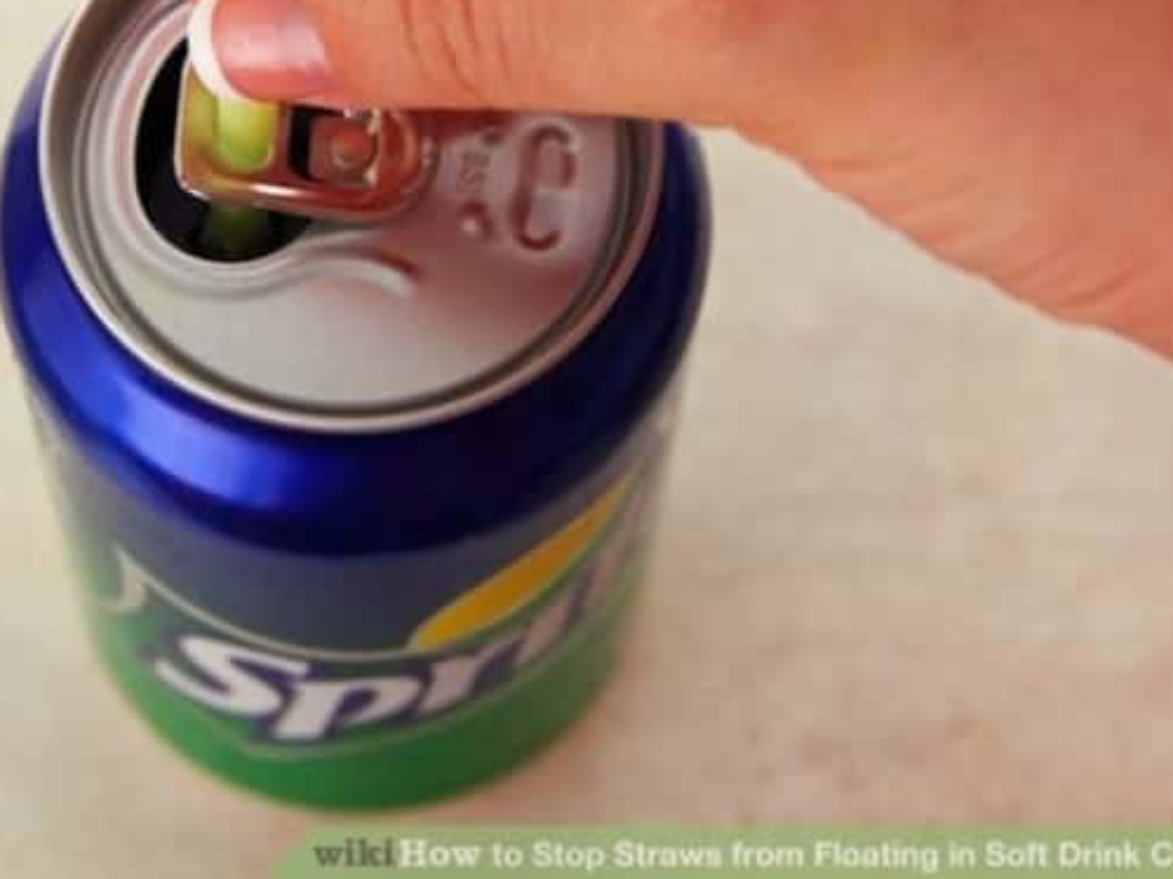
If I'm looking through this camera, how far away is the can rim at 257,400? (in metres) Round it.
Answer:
Looks like 0.29 m.
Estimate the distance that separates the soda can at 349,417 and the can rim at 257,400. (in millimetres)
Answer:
I get 8 mm.
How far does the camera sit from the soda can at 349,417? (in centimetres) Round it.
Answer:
I'd estimate 29 cm.
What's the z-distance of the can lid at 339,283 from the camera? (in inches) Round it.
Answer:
Roughly 12 in from the viewpoint.
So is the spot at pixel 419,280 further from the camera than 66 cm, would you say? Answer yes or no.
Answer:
no
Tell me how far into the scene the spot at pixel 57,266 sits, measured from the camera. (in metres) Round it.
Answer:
It's about 0.30 m away.
